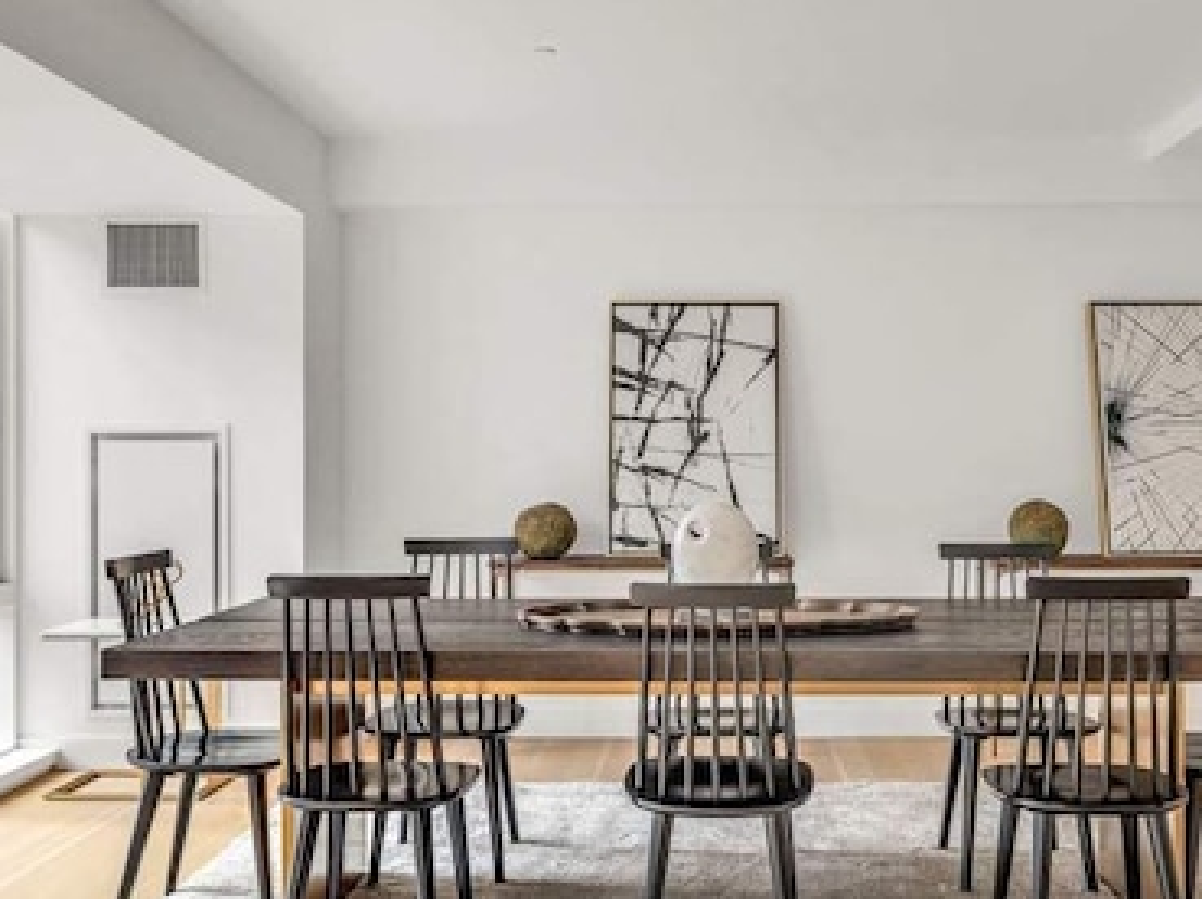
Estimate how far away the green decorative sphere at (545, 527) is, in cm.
568.4
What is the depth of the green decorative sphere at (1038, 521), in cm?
569.1
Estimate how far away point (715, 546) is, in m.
3.59
